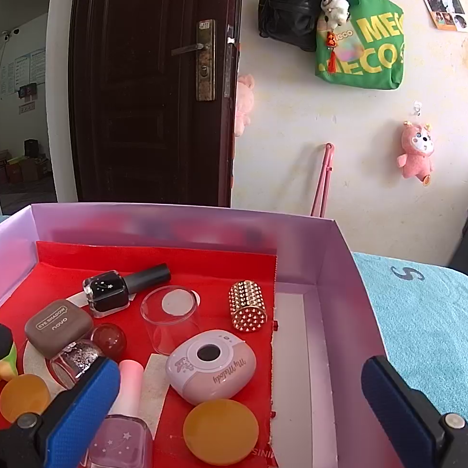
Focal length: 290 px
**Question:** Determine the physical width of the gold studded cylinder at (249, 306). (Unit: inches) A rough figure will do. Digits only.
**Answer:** 1

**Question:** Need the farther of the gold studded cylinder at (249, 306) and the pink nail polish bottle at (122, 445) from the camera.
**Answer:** gold studded cylinder

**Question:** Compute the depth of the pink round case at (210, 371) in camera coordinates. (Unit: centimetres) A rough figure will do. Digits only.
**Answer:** 15

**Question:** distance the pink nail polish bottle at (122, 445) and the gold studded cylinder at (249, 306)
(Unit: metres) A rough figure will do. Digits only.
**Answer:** 0.12

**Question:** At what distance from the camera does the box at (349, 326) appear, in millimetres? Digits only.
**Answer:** 167

